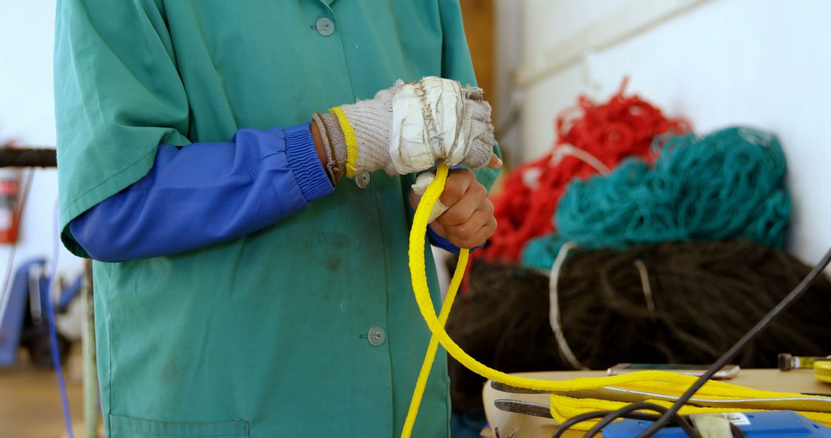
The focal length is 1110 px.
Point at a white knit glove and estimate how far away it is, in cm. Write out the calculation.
Pixel: (408, 129)
Endpoints: (324, 139), (488, 119)
Apparent size = √((488 − 324)² + (139 − 119)²) = 165 px
Actual size ≈ 18.1 cm
Depth = focal length × actual size ÷ apparent size = 1110 × 18.1 ÷ 165 = 121.8 cm
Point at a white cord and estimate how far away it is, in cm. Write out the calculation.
Pixel: (557, 306)
Endpoints: (560, 247), (575, 368)
Apparent size = √((575 − 560)² + (368 − 247)²) = 122 px
Actual size ≈ 22.2 cm
Depth = focal length × actual size ÷ apparent size = 1110 × 22.2 ÷ 122 = 202.0 cm
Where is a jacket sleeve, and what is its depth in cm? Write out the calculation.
Pixel: (206, 196)
Endpoints: (76, 240), (315, 158)
Apparent size = √((315 − 76)² + (240 − 158)²) = 253 px
Actual size ≈ 27.4 cm
Depth = focal length × actual size ÷ apparent size = 1110 × 27.4 ÷ 253 = 120.2 cm
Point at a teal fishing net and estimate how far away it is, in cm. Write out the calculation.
Pixel: (677, 197)
Endpoints: (528, 243), (785, 172)
Apparent size = √((785 − 528)² + (243 − 172)²) = 267 px
Actual size ≈ 51.5 cm
Depth = focal length × actual size ÷ apparent size = 1110 × 51.5 ÷ 267 = 214.1 cm
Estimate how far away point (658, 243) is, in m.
2.116
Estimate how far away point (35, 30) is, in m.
2.814
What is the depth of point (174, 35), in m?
1.254
